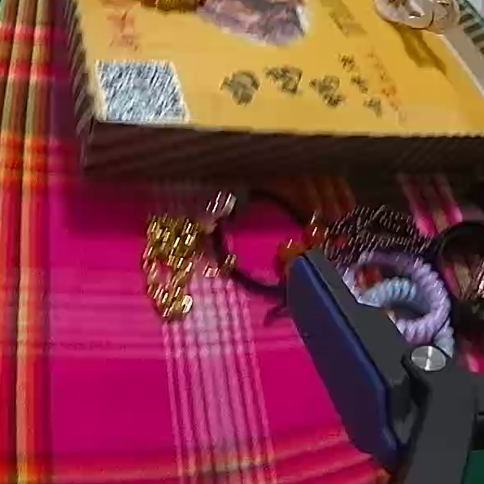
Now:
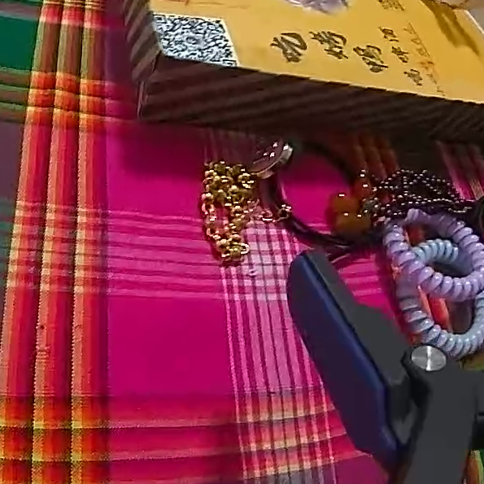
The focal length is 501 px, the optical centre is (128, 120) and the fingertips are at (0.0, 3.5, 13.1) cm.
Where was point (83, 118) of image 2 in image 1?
[27, 177]
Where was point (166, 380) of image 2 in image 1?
[108, 436]
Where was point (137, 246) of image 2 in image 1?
[80, 306]
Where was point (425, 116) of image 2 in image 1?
[385, 152]
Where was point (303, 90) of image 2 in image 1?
[250, 139]
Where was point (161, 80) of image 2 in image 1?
[98, 141]
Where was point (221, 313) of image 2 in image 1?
[163, 370]
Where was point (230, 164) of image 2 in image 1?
[174, 217]
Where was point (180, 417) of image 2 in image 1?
[123, 471]
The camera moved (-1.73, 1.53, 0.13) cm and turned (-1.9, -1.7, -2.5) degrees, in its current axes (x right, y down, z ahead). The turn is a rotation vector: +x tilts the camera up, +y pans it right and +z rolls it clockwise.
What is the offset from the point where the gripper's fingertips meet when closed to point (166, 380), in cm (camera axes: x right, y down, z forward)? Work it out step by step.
Same point in image 1: (108, 436)
Lens distortion: too large to triangulate
Depth by eye ≈ 13.2 cm
Right of the camera ≈ 1.1 cm
Down from the camera ≈ 7.6 cm
Offset = (right, down, depth) − fingertips = (1.1, 7.6, 13.2) − (0.0, 3.5, 13.1) = (1.1, 4.1, 0.1) cm
If I closed now, would that point be between the fingertips? no
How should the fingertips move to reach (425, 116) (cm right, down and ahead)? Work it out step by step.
Same point in image 1: (385, 152)
Lens distortion: too large to triangulate
Depth by eye ≈ 20.9 cm
Right of the camera ≈ 14.2 cm
Down from the camera ≈ -0.2 cm
Offset = (right, down, depth) − fingertips = (14.2, -0.2, 20.9) − (0.0, 3.5, 13.1) = (14.2, -3.7, 7.8) cm
If I closed now, would that point be between the fingertips? no
